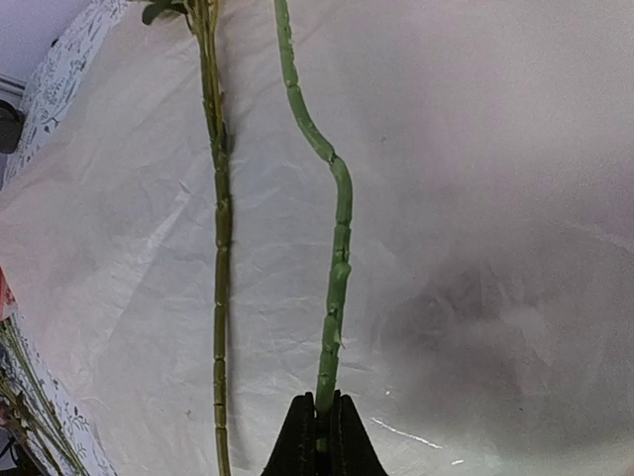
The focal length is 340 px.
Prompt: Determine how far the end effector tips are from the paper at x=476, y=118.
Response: 11.5cm

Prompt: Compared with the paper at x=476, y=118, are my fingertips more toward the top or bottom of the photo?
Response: bottom

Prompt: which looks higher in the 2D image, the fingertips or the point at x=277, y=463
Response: the fingertips

